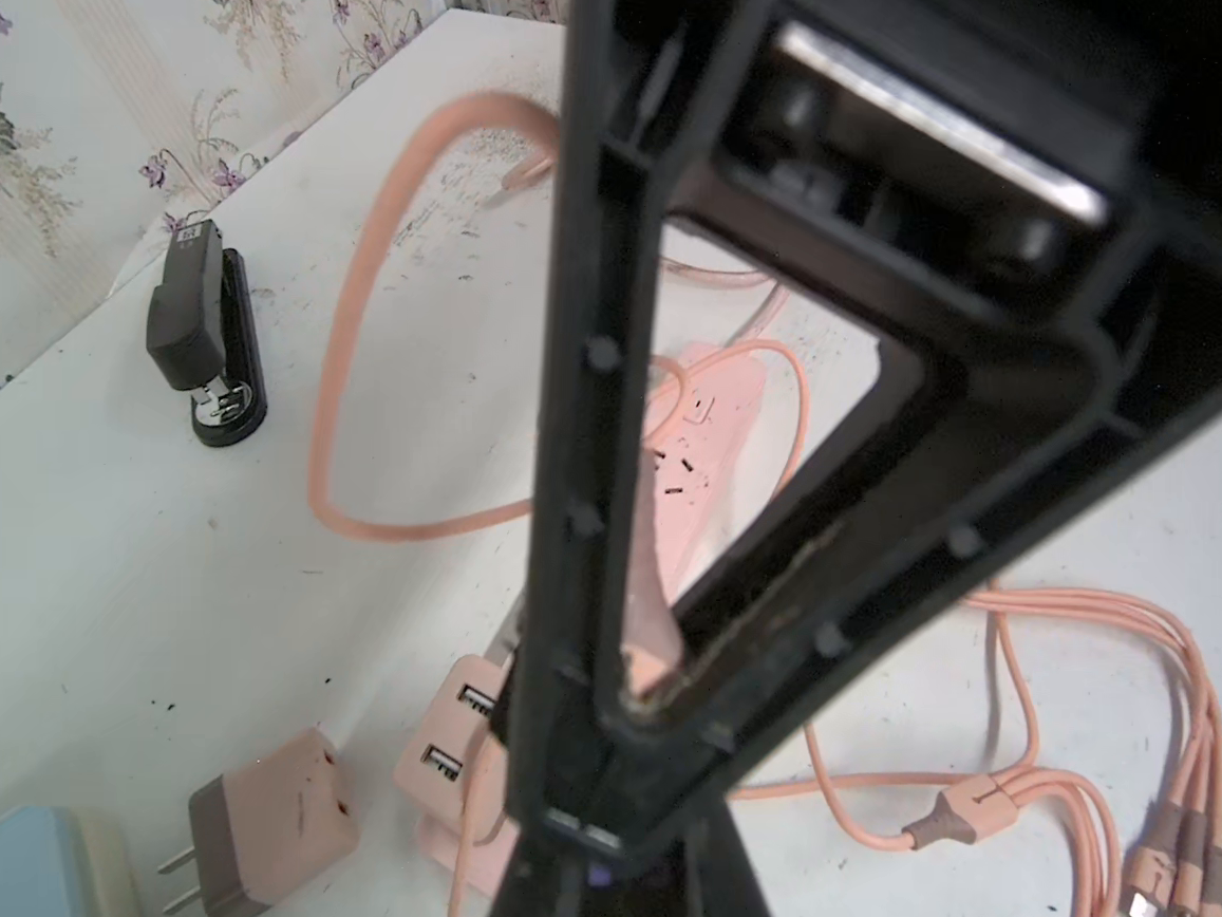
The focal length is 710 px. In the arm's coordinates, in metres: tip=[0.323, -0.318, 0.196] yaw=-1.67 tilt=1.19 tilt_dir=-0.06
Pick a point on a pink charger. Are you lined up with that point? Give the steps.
Pink charger: pixel (271, 827)
Spot straight below the gripper: (633, 785)
Error right in the image ≈ -0.141 m
Error up in the image ≈ 0.029 m, after correcting for the viewing angle (in raw pixels, the point is below the landing spot)
Image right, in the arm's axes = (cos(yaw), sin(yaw)) = (cos(-1.67), sin(-1.67)) = (-0.099, -0.995)
Image up, in the arm's axes = (-sin(yaw), cos(yaw)) = (0.995, -0.099)
Move = error right · image right + error up · image up = -0.141 · (-0.099, -0.995) + 0.029 · (0.995, -0.099) = (0.043, 0.137) m
New position = tip + move = (0.323, -0.318) + (0.043, 0.137) = (0.366, -0.181) m
Distance to move = √(0.043² + 0.137²) = 0.144 m
Lined up (within 0.02 m)? 0.144 ≥ 0.02, so no
